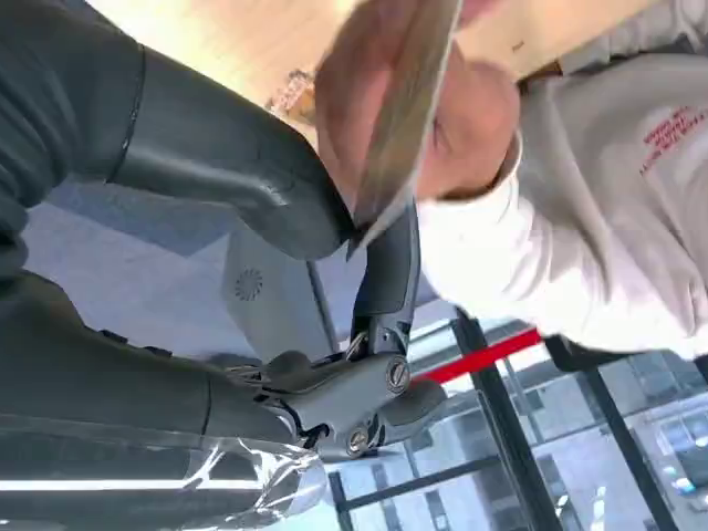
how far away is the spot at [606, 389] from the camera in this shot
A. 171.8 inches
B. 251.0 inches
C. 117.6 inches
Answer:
C
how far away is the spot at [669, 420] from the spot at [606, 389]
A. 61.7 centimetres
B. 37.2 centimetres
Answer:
B
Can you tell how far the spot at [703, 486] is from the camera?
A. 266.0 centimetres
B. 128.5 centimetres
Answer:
A
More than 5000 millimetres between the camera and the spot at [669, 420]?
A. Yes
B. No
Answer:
B
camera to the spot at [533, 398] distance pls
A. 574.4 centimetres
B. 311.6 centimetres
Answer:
B
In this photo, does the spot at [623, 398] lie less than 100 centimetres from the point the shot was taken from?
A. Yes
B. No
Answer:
B
